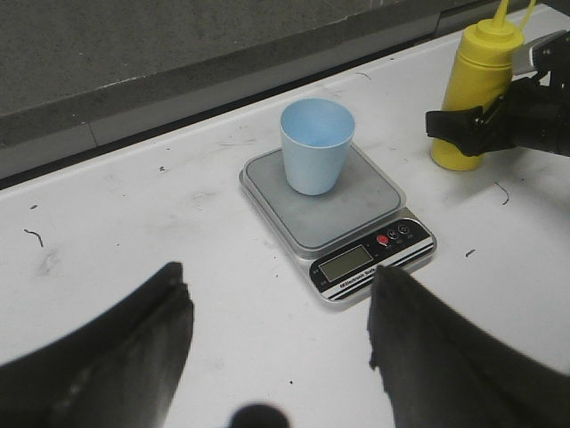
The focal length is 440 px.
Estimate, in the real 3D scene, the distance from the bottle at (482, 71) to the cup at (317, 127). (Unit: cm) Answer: 17.6
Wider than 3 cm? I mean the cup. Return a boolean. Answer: true
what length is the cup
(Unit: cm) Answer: 10.0
